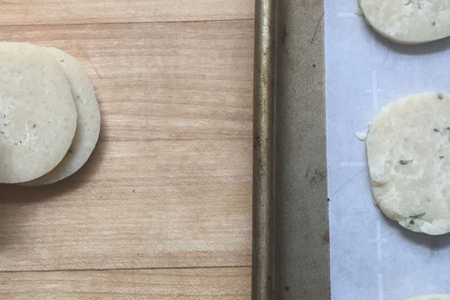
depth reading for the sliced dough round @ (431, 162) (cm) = 37.9
